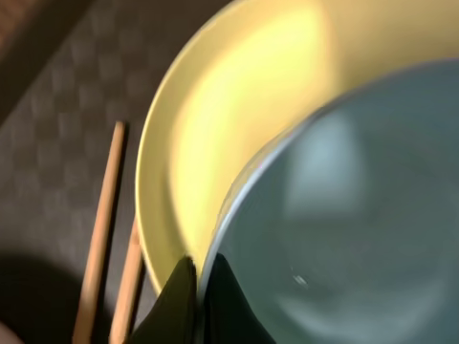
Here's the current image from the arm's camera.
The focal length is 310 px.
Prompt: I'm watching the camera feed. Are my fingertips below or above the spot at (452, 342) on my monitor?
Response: In the 2D image, the fingertips are above the spot at (452, 342).

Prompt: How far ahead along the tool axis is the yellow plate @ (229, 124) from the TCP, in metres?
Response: About 0.065 m, forward only.

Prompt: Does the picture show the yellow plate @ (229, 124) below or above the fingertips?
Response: In the picture, the yellow plate @ (229, 124) is above the fingertips.

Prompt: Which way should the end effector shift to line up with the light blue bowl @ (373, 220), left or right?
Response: Right, I think.

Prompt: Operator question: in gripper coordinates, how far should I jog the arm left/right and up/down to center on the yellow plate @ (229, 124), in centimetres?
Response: Move 1.4 cm right and 3.2 cm up.

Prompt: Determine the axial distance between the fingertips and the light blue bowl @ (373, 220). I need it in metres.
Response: Close to 0.036 m.

